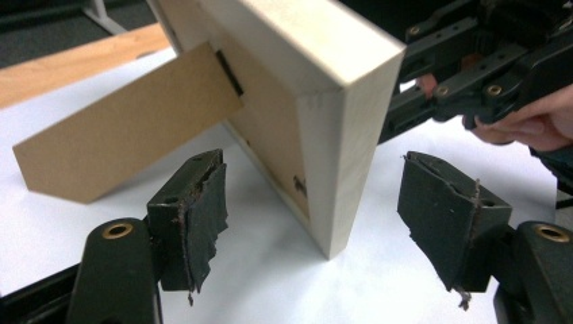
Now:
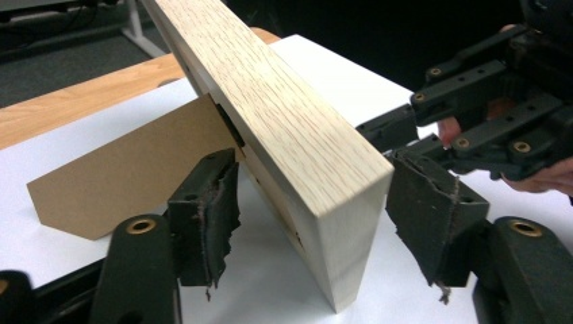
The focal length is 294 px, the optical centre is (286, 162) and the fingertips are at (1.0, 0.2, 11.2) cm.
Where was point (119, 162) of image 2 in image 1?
[113, 118]
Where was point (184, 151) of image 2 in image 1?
[182, 102]
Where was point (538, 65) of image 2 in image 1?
[506, 18]
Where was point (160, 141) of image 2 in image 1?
[158, 91]
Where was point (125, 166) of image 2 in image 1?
[119, 122]
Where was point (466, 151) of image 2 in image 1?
[446, 98]
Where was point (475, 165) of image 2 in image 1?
[453, 111]
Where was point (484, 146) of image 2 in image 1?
[462, 93]
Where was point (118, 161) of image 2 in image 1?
[113, 116]
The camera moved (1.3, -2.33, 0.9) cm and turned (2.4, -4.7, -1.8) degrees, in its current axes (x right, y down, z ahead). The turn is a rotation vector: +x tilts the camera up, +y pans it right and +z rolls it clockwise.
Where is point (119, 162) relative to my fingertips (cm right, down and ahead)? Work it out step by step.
Match in image 1: (113, 118)
Lens distortion: small
Corrected for the turn = (113, 118) rotated by (-2.4, 4.7, 1.8) degrees = (146, 127)
Disparity in y = 127 - 162 = -35 px
Pixels from centre = 127 - 162 = -35 px
Depth = (focal length · move down - pixels from centre · move ahead) / disparity = (294 · (-2.33) - (-35) · 0.9) / (-35) = (-685.02 - (-31.5)) / (-35) = -653.52 / (-35) = 18.7 cm
Right of the camera = (x - centre x) · depth / focal length = (119 - 286) · 18.7 / 294 = -10.6 cm
Down from the camera = (y - centre y) · depth / focal length = (162 - 162) · 18.7 / 294 = 0.0 cm
From the fingertips = (right, down, depth) - fingertips = (-10.6, 0.0, 18.7) - (1.0, 0.2, 11.2) = (-11.6, -0.2, 7.5) cm
Between the fingers? no
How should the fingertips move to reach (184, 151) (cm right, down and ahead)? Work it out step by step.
Match in image 1: (182, 102)
Lens distortion: small
Corrected for the turn = (182, 102) rotated by (-2.4, 4.7, 1.8) degrees = (211, 113)
Disparity in y = 113 - 151 = -38 px
Pixels from centre = 113 - 162 = -49 px
Depth = (focal length · move down - pixels from centre · move ahead) / disparity = (294 · (-2.33) - (-49) · 0.9) / (-38) = (-685.02 - (-44.1)) / (-38) = -640.92 / (-38) = 16.9 cm
Right of the camera = (x - centre x) · depth / focal length = (184 - 286) · 16.9 / 294 = -5.9 cm
Down from the camera = (y - centre y) · depth / focal length = (151 - 162) · 16.9 / 294 = -0.6 cm
From the fingertips = (right, down, depth) - fingertips = (-5.9, -0.6, 16.9) - (1.0, 0.2, 11.2) = (-6.9, -0.8, 5.7) cm
Between the fingers? no
